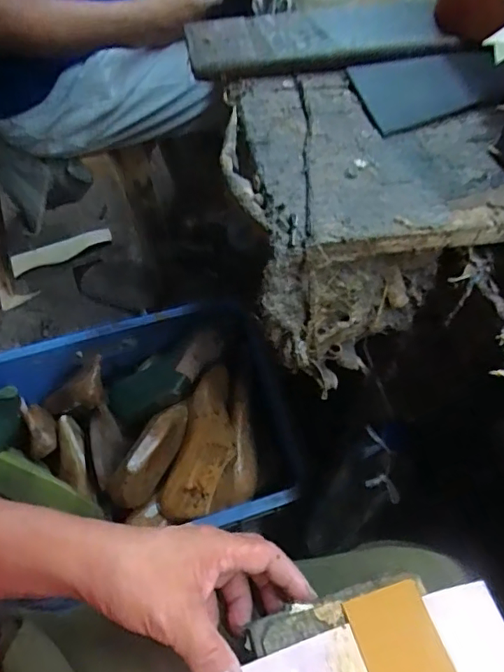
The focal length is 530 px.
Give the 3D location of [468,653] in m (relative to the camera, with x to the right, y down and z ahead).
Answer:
(0.137, 0.201, 0.349)

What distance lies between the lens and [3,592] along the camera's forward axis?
0.332 m

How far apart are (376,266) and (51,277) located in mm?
997

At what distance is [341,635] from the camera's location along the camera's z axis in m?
0.346

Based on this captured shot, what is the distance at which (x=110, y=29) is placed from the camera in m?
0.694

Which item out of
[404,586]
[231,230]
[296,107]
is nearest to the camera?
[404,586]

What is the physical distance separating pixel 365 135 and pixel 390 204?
9.5 centimetres

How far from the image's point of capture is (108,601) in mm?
323

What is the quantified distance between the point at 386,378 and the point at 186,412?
1.205ft

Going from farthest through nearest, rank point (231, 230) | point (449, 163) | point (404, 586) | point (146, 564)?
1. point (231, 230)
2. point (449, 163)
3. point (404, 586)
4. point (146, 564)

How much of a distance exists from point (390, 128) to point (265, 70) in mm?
138

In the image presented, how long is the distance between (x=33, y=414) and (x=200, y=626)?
623 millimetres

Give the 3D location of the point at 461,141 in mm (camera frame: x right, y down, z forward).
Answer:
(176, -163, 449)

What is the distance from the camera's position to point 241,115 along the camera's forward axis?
18.43 inches

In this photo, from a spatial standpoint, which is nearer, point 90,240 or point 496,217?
point 496,217

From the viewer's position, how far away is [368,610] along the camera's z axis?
1.170 feet

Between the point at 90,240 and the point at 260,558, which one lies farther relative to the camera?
the point at 90,240

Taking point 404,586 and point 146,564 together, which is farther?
point 404,586

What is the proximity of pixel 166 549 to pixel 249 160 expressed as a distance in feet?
0.981

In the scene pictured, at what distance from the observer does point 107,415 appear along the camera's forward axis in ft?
2.717

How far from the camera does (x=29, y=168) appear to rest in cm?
85.2

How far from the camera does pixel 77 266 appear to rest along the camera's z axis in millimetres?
1261

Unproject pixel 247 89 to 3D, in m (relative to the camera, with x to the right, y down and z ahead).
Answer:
(-0.005, -0.228, 0.488)
